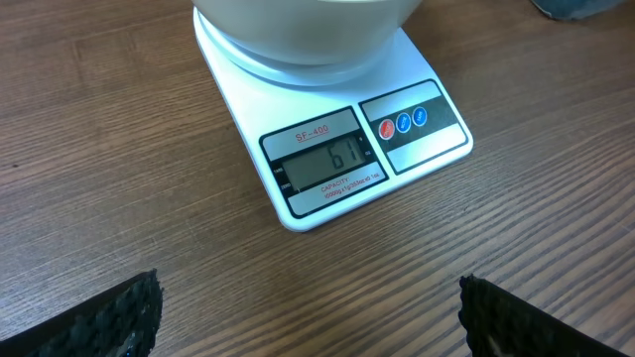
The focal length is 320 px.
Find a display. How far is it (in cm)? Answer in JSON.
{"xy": [335, 157], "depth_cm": 20.5}
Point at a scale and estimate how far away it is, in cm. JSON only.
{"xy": [351, 125], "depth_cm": 21.4}
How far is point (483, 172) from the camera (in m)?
0.245
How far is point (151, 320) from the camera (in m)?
0.090
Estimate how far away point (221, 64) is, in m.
0.214
